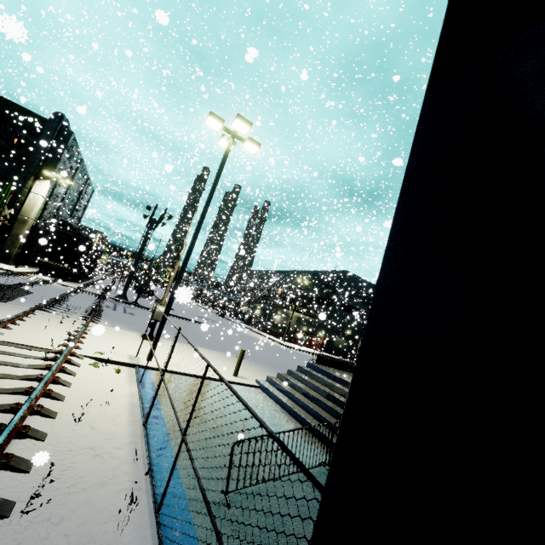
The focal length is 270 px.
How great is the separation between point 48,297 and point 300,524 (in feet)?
62.4

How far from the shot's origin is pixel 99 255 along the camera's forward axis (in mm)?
47219

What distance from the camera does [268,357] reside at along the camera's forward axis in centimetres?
2259

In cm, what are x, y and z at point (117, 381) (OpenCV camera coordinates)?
(-442, 309, 775)

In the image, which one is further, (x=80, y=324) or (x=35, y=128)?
(x=35, y=128)

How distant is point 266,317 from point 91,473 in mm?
46340

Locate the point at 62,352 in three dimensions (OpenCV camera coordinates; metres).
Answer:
(-6.19, 2.37, 8.04)

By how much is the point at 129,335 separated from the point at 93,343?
3.24 metres

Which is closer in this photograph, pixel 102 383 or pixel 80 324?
pixel 102 383

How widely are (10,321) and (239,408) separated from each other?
8.39 metres

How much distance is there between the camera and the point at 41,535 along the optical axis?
2.94 metres

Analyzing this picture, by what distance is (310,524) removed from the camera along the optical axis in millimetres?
4062

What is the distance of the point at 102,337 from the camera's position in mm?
11242

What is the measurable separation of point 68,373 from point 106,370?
58.9 inches

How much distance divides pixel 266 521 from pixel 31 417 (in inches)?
170

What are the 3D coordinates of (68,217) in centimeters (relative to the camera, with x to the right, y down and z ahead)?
(-3080, -830, 4116)

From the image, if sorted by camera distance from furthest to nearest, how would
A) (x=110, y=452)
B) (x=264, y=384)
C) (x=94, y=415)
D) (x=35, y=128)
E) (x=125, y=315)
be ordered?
(x=35, y=128)
(x=125, y=315)
(x=264, y=384)
(x=94, y=415)
(x=110, y=452)

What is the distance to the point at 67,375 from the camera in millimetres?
6883

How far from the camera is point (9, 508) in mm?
3029

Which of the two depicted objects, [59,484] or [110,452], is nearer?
[59,484]

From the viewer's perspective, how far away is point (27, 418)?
4.68 metres

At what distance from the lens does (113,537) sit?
321 centimetres

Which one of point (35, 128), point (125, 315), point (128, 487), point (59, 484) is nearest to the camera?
point (59, 484)
